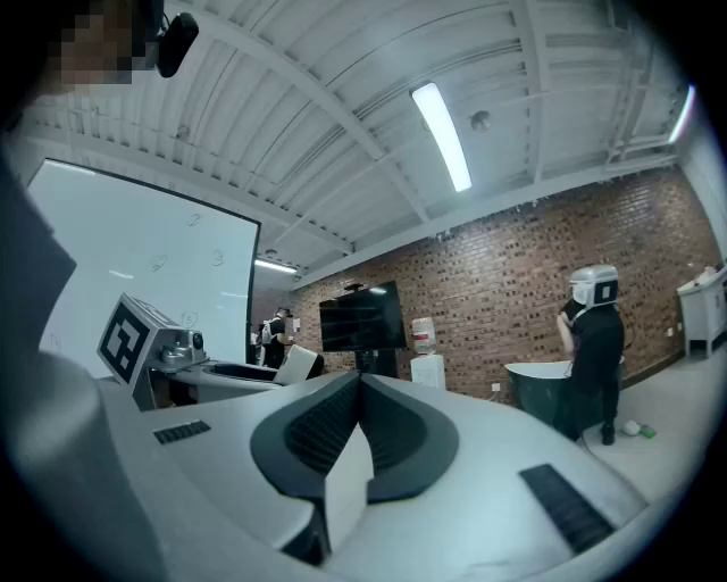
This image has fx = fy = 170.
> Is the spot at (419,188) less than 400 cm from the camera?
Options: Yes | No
Yes
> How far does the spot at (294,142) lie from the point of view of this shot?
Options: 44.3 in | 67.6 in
44.3 in
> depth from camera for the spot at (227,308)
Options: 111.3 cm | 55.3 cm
55.3 cm
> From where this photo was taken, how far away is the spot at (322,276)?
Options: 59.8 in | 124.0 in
124.0 in
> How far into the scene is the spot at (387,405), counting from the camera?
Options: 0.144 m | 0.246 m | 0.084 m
0.084 m
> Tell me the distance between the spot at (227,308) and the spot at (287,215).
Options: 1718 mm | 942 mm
1718 mm
